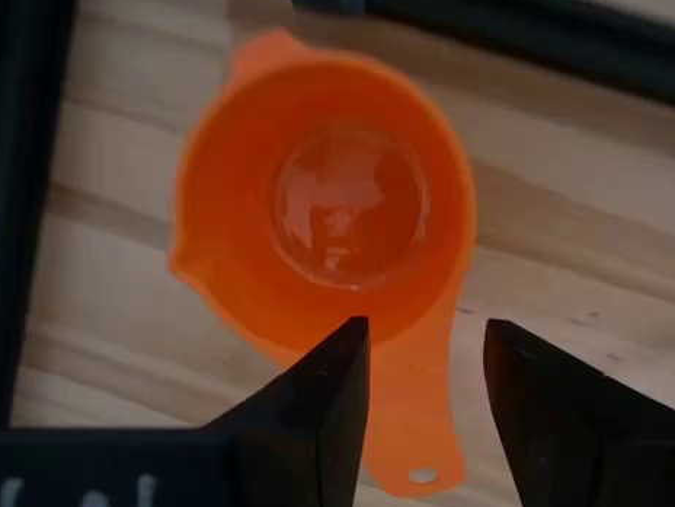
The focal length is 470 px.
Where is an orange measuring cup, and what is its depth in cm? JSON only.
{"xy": [325, 207], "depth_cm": 17.7}
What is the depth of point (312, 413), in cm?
6.2
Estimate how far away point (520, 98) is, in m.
0.168
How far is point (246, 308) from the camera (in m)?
0.145
